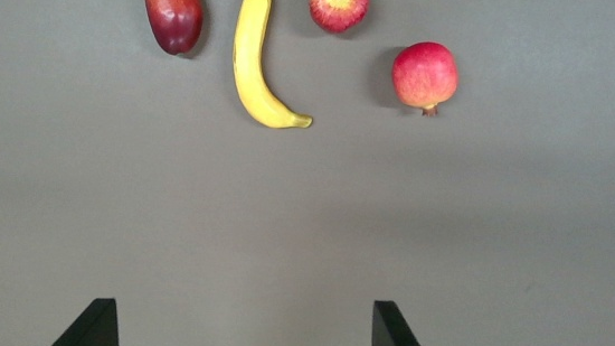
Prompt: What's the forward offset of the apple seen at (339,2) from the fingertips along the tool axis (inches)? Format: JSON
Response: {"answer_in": 14}

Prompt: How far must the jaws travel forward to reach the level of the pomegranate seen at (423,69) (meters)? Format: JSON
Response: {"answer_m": 0.34}

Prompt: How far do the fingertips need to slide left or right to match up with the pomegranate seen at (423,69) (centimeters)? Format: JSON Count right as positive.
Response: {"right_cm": 18}

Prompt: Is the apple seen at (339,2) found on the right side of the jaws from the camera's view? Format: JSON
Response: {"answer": true}

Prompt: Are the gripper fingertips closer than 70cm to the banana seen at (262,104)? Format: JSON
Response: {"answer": true}

